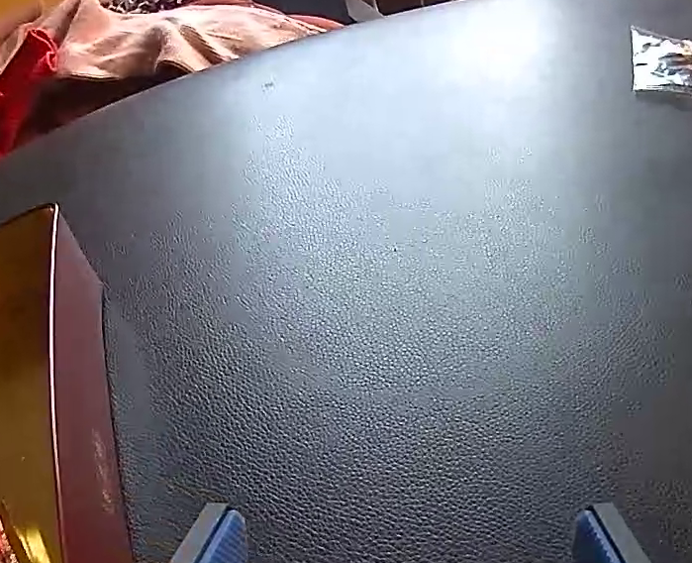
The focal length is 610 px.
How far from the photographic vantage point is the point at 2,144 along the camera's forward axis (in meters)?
0.588

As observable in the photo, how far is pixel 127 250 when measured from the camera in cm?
32.5

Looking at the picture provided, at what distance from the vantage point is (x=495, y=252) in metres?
0.275

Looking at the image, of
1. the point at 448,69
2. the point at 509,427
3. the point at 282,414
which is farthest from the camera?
the point at 448,69

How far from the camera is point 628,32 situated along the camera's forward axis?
429 mm

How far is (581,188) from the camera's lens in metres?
0.298

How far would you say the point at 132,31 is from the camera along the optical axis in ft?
1.933

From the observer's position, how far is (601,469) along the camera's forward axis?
0.632 ft

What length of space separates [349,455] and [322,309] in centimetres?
7.4

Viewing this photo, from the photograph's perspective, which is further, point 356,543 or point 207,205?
point 207,205

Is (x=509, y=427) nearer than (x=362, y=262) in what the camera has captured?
Yes

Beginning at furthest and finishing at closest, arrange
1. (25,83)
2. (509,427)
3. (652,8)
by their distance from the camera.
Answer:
(25,83) → (652,8) → (509,427)

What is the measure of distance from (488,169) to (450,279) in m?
0.084

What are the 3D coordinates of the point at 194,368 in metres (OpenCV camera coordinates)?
(-0.066, 0.037, 0.258)

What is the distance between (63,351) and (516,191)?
225mm

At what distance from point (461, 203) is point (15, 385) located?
0.787 ft

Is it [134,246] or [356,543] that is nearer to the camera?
[356,543]

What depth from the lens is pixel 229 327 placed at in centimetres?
27.1

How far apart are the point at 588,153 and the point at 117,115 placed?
13.71 inches

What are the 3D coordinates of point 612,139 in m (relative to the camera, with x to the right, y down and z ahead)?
(0.153, -0.086, 0.325)

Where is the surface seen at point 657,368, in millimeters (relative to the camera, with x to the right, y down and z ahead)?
(123, 32, 217)

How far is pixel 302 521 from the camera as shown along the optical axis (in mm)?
200

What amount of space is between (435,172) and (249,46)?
0.333m
